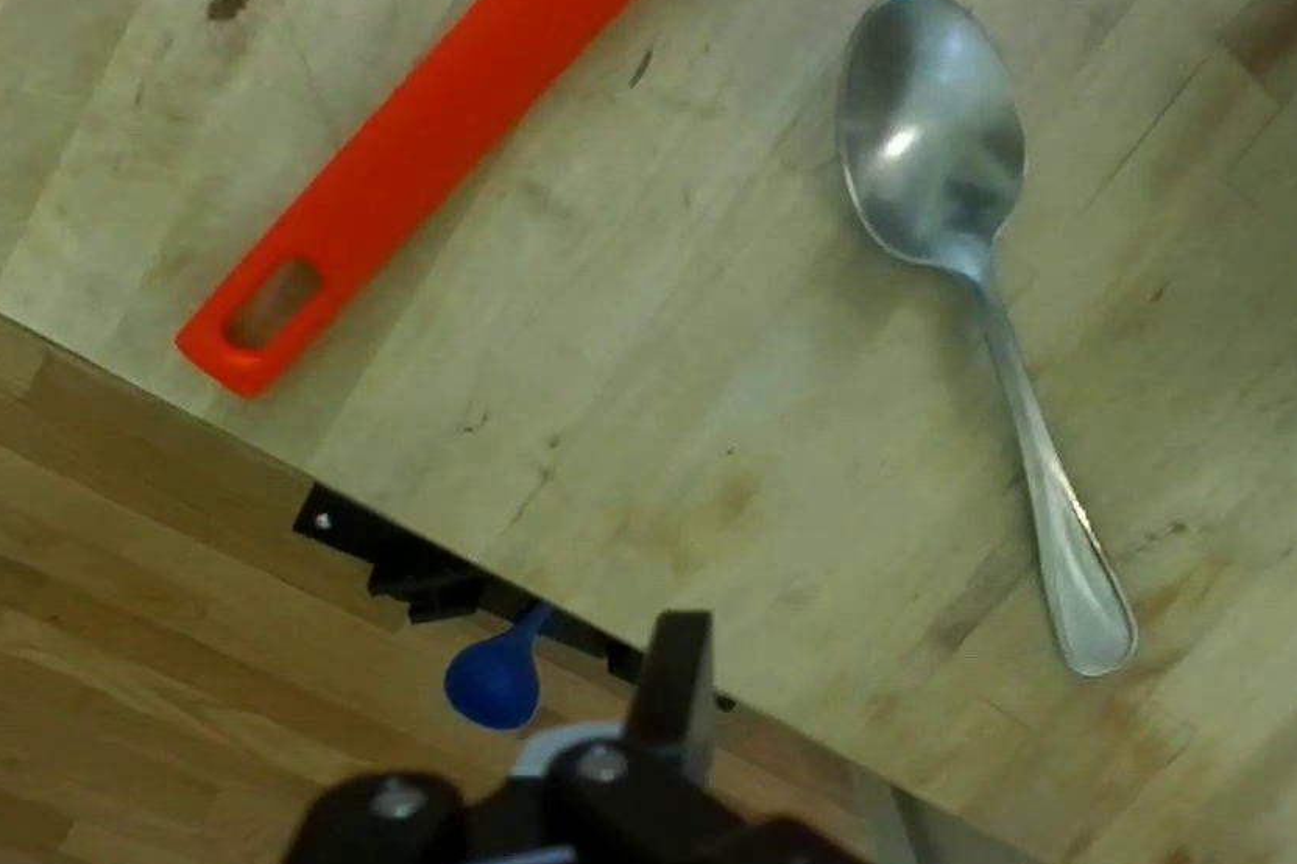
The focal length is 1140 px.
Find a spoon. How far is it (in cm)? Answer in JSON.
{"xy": [488, 676], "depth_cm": 97.9}
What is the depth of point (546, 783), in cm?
11.4
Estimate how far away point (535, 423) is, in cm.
27.4
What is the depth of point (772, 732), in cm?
144.0
